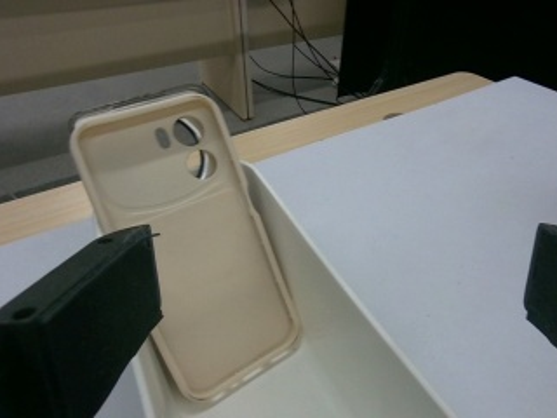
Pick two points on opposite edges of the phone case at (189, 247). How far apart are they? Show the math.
Physical size ≈ 17.6 cm
Edges: (134, 101), (241, 383)
Size in the image = √((241 − 134)² + (383 − 101)²) = 302 px
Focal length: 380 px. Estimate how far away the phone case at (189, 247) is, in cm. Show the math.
Distance from the camera = focal length × physical size / size in the image = 380 × 17.6 / 302 = 22.1 cm
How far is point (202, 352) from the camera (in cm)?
22.3
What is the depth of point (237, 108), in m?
1.870
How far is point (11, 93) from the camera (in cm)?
131.6
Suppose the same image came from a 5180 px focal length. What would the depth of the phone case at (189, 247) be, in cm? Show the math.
Distance from the camera = focal length × physical size / size in the image = 5180 × 17.6 / 302 = 301.9 cm
